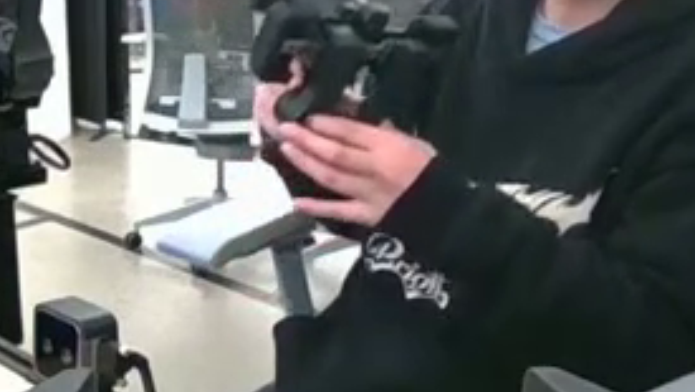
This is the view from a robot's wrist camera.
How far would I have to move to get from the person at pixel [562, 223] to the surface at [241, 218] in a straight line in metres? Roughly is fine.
~0.41 m
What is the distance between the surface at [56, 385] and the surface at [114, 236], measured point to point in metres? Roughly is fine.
Roughly 3.32 m in a straight line.
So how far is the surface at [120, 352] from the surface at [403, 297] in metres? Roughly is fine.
It comes to 0.21 m.
